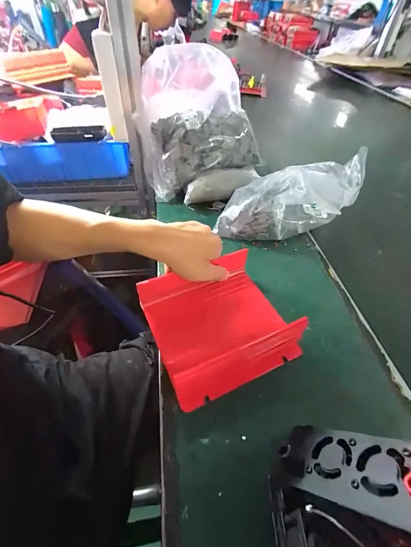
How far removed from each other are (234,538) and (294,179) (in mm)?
447

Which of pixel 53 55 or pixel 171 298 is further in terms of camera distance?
pixel 53 55

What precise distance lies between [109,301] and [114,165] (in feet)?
2.023

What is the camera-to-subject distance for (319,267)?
0.436 m

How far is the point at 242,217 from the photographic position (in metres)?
0.466

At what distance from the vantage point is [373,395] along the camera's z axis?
298 millimetres

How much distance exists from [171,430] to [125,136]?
547 mm

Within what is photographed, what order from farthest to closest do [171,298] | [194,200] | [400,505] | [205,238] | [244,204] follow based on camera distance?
[194,200]
[244,204]
[171,298]
[205,238]
[400,505]

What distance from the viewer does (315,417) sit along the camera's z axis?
0.284m

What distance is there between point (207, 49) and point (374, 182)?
2.584 ft

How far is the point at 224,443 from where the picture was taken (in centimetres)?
27.3

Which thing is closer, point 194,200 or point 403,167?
point 194,200

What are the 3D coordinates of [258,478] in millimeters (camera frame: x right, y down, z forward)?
(50, 192, 251)

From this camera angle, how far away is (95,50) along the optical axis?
45.3 cm

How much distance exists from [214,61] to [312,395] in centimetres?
62.3

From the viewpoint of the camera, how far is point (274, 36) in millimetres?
2159

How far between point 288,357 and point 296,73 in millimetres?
1914

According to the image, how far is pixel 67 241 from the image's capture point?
0.310m

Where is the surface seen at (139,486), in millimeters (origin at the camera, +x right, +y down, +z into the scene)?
(-185, 602, 753)

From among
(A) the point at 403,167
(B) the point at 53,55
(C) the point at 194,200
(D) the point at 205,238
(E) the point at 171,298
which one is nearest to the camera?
(D) the point at 205,238

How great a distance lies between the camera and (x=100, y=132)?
571 mm

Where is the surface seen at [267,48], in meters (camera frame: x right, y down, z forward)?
(0.513, -1.879, 2.228)
